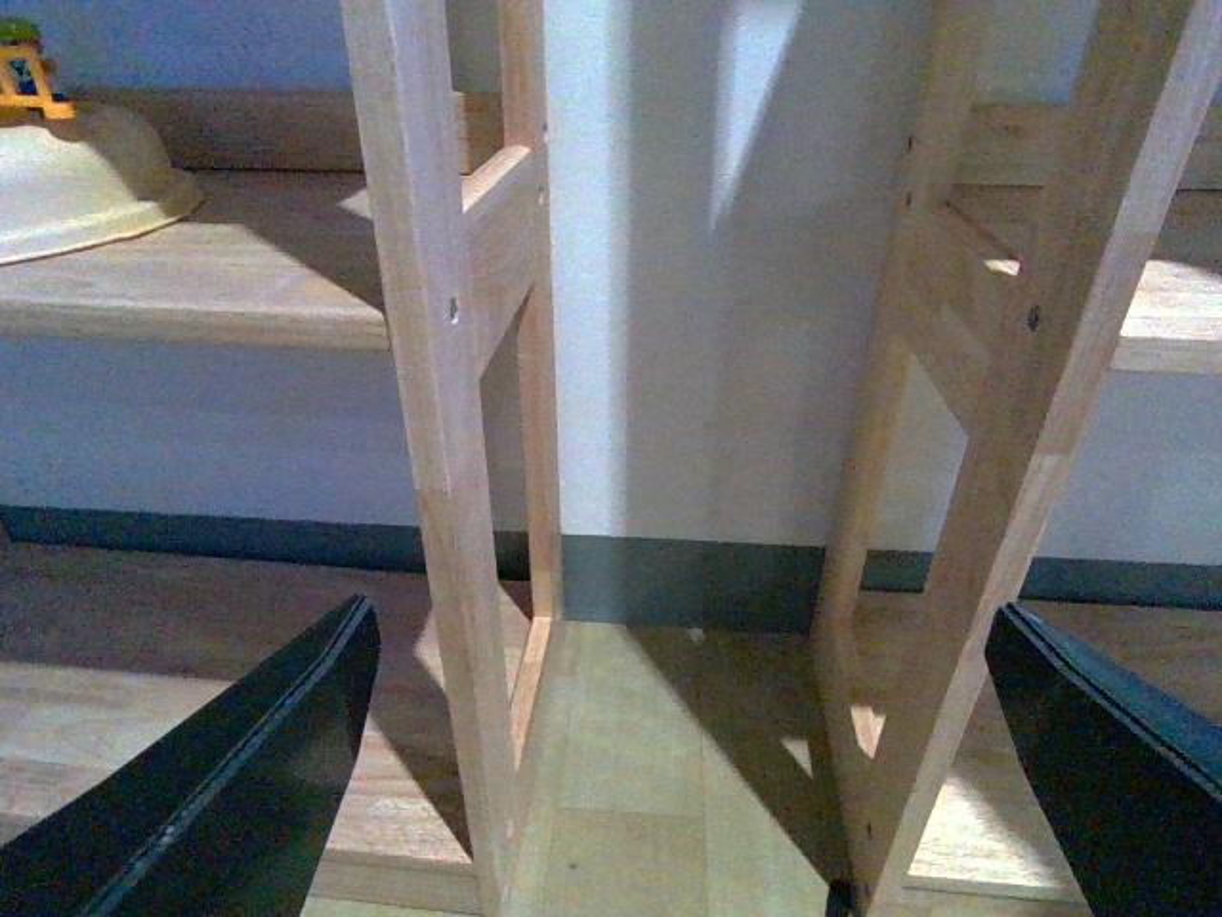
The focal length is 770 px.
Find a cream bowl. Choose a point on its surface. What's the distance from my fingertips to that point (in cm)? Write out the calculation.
Where the fingertips would meet: pixel (677, 630), depth ~ 10.2 cm
Cream bowl: pixel (79, 184), depth ~ 38.4 cm
Ahead = object depth - fingertip depth = 38.4 - 10.2 = 28.2 cm
Right of the fingertips ~ -27.9 cm
Down from the fingertips ~ -16.6 cm
Total distance = sqrt(ahead**2 + right**2 + down**2) = sqrt(28.2**2 + (-27.9)**2 + (-16.6)**2) = 43.0 cm
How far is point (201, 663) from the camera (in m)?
0.67
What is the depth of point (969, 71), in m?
0.45
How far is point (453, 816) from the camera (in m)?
0.54
